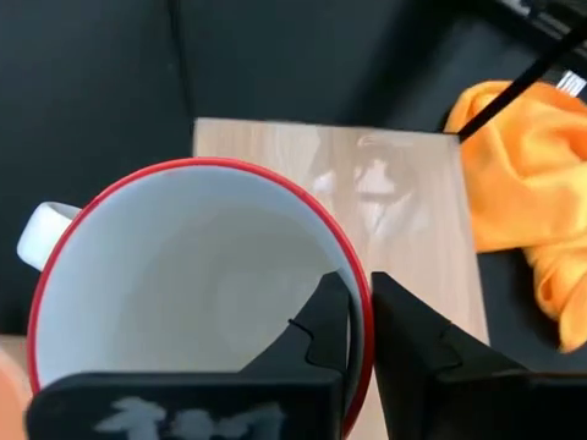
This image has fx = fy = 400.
In this image, the depth of the handle located at column 44, row 232 is roughly 12 centimetres.
From where the picture was taken, the point at column 247, row 182 is about 10 centimetres away.
The camera sees the point at column 163, row 66 at a depth of 33 centimetres.
The point at column 280, row 190 is at a depth of 10 centimetres.
From the point at column 247, row 182 to the handle located at column 44, row 232 it is 7 centimetres.
The actual distance between the point at column 280, row 190 and the point at column 155, row 345 is close to 6 centimetres.
